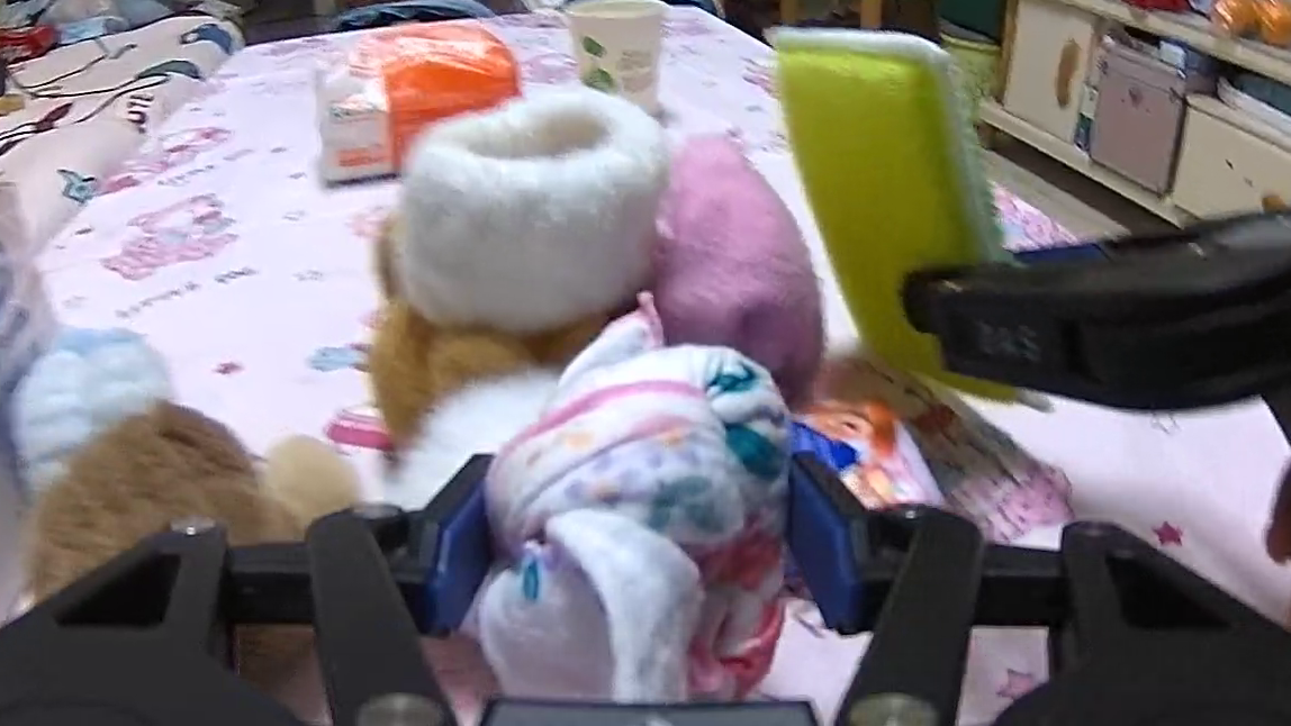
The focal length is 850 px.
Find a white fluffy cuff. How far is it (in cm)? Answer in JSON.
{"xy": [531, 205], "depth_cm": 17.4}
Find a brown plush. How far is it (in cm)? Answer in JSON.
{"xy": [162, 469], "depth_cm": 13.5}
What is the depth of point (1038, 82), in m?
1.428
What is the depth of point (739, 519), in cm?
11.2
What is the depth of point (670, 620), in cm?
9.9
